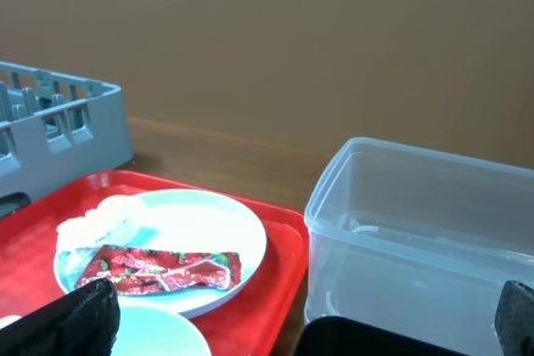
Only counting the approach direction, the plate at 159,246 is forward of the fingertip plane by 9.4in.
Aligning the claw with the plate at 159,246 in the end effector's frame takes 5.7in left and 6.6in down.
